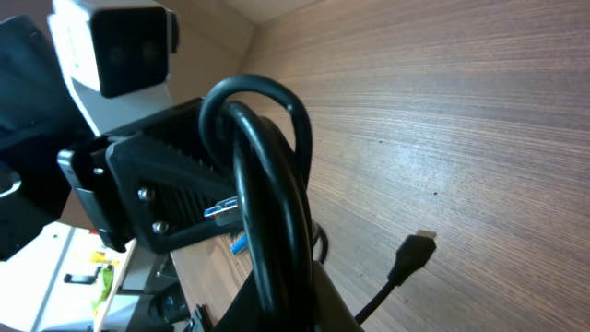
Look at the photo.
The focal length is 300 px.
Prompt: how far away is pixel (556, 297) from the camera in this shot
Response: 22.5 centimeters

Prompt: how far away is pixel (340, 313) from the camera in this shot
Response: 6.2 centimeters

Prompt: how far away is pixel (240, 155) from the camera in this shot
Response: 7.7 centimeters

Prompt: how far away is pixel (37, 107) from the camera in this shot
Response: 18.3 centimeters

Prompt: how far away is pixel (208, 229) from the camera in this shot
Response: 14.5 centimeters

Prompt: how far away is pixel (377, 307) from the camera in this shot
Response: 33.6 centimeters

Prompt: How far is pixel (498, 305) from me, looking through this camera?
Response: 25.1 centimeters

